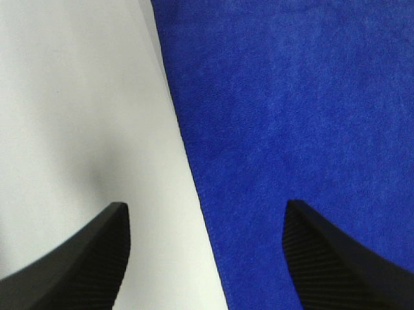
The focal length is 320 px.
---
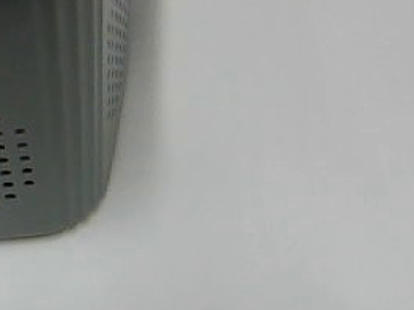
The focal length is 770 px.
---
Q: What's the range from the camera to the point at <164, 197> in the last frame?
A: About 44.2 cm.
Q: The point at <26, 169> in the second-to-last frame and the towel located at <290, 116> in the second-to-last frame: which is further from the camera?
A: The towel located at <290, 116> in the second-to-last frame, I'd say.
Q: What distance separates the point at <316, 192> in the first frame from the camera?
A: That's 30.1 cm.
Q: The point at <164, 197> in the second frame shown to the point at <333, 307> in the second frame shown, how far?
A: The distance is about 10.7 cm.
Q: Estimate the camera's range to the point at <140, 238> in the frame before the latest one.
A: It's roughly 26.1 cm from the lens.
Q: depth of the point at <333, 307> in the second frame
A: Depth: 40.7 cm.
